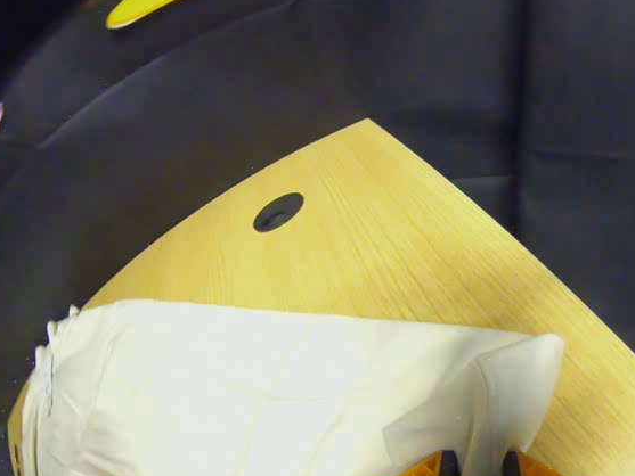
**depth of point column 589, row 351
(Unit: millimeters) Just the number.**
129

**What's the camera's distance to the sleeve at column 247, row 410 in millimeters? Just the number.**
195

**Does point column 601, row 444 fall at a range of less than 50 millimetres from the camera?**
no

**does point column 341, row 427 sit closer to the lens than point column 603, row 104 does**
yes

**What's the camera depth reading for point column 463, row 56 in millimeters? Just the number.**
357

